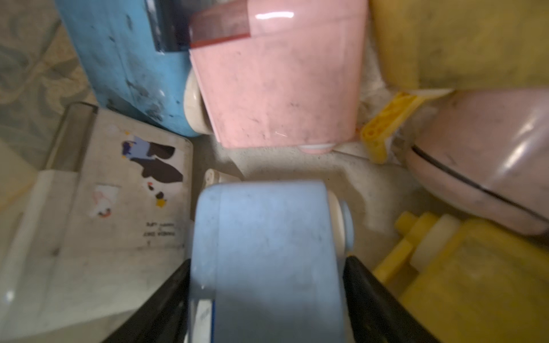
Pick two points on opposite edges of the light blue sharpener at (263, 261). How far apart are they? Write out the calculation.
Real size ≈ 6.3 cm
Edges: (191, 261), (344, 261)
Size in the image = 344 − 191 = 153 px
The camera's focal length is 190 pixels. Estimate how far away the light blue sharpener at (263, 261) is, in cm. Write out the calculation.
Distance from the camera = focal length × real size / size in the image = 190 × 6.3 / 153 = 7.8 cm
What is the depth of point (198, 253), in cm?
7.7
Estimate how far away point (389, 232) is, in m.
0.126
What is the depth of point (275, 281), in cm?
7.2
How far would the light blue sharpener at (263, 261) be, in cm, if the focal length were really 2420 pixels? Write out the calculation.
Distance from the camera = focal length × real size / size in the image = 2420 × 6.3 / 153 = 99.6 cm
